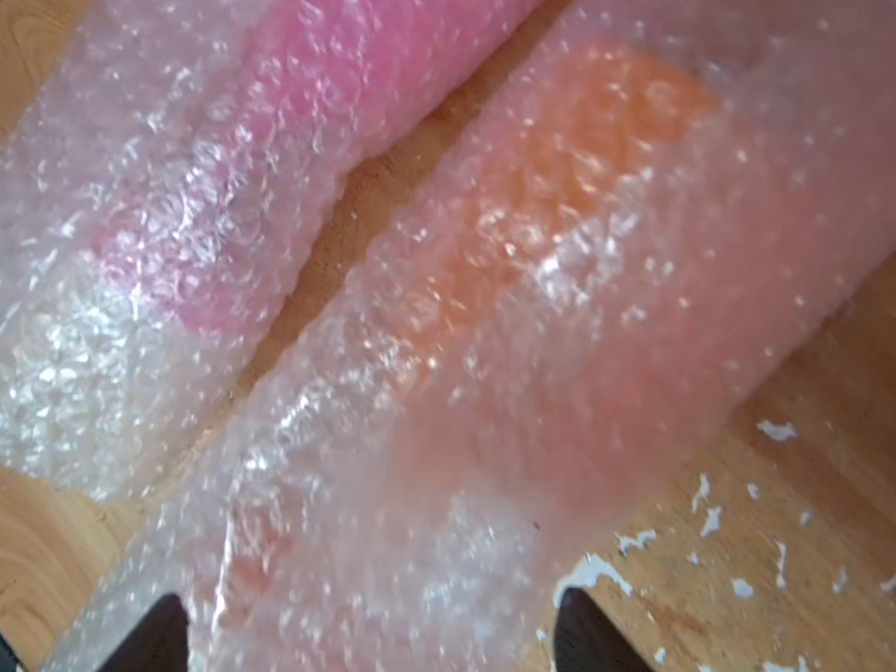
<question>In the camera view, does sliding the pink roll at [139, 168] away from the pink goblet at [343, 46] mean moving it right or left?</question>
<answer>Left</answer>
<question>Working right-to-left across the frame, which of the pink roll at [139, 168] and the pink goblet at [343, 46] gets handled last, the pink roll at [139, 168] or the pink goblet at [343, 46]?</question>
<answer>The pink roll</answer>
